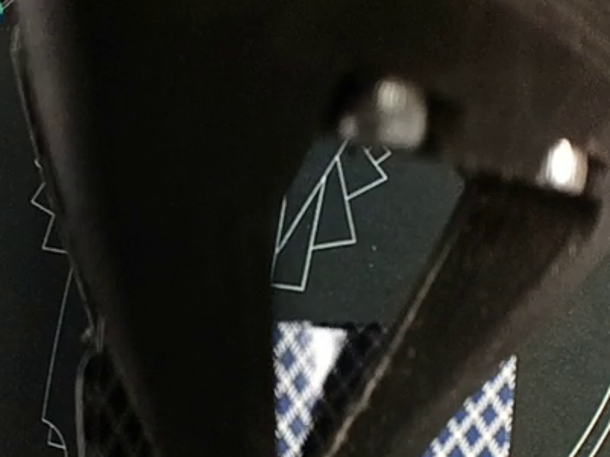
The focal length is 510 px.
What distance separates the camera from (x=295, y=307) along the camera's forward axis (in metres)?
0.181

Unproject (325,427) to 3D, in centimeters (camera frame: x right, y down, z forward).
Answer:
(0.2, 2.5, 6.1)

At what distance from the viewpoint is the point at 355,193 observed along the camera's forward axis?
194 mm

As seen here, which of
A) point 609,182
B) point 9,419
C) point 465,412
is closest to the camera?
point 609,182

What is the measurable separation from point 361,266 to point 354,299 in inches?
0.50

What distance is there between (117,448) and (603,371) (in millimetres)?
168

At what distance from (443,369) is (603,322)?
15.0cm

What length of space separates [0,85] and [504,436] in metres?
0.290

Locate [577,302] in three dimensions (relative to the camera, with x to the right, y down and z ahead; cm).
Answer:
(10.0, 2.6, 16.9)

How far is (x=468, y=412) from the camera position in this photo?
6.5cm

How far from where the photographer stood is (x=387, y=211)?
0.624 feet

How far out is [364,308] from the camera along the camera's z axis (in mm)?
177

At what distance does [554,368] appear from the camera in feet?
0.529

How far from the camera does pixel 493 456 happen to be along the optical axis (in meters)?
0.064

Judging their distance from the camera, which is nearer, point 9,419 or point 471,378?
point 471,378

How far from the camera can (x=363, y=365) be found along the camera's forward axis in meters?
0.063

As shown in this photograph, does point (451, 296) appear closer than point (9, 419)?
Yes

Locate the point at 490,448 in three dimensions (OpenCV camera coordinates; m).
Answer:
(0.026, 0.031, 0.064)

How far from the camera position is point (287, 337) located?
6.3cm

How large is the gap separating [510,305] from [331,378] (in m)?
0.025

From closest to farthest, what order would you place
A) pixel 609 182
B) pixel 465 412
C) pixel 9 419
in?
pixel 609 182
pixel 465 412
pixel 9 419

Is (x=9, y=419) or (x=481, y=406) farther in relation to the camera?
(x=9, y=419)

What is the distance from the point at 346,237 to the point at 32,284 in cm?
13.4
